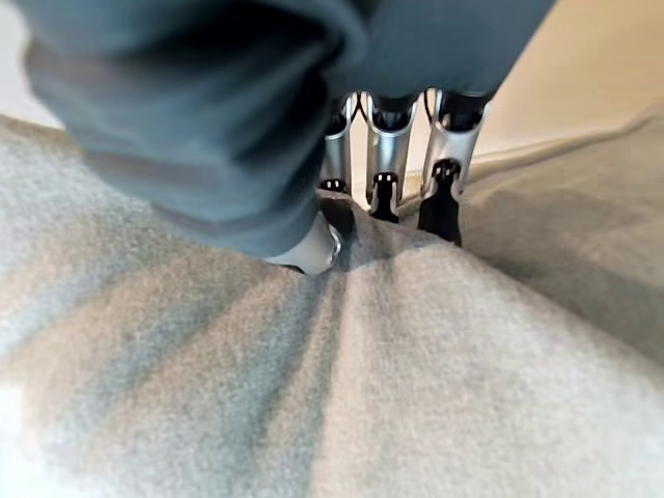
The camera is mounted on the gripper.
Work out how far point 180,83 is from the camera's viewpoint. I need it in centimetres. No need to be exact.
4
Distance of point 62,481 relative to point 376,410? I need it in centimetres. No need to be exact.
8
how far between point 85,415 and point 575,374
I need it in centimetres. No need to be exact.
12
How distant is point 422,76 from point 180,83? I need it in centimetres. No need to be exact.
5
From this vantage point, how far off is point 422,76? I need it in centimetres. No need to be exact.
7
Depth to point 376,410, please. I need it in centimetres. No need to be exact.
8
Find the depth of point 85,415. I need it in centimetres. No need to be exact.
8
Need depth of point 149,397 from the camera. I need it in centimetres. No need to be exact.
8
